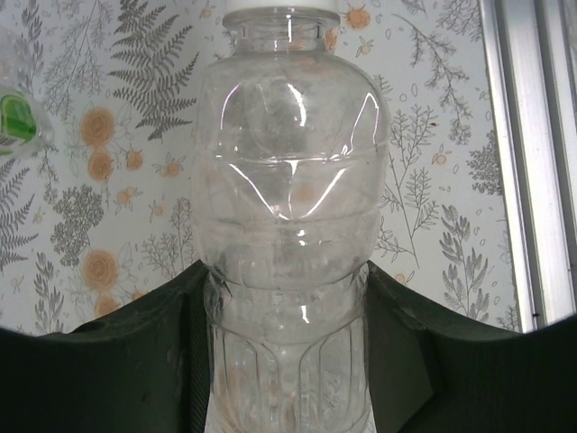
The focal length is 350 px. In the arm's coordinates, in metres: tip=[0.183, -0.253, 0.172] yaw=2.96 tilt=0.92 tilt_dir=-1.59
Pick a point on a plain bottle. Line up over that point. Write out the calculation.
Plain bottle: at (288, 207)
Spot straight below the gripper: (288, 261)
Error right in the picture ≈ 0.013 m
Error up in the picture ≈ 0.019 m
Picture right, in the arm's axes = (cos(yaw), sin(yaw)) = (cos(2.96), sin(2.96)) = (-0.984, 0.181)
Picture up, in the arm's axes = (-sin(yaw), cos(yaw)) = (-0.181, -0.984)
Move = error right × picture right + error up × picture up = 0.013 × (-0.984, 0.181) + 0.019 × (-0.181, -0.984) = (-0.016, -0.016) m
Target = tip + move = (0.183, -0.253) + (-0.016, -0.016) = (0.167, -0.269) m
Distance to move = √((-0.016)² + (-0.016)²) = 0.023 m
Lined up already (within 0.02 m)? 0.023 ≥ 0.02, so no
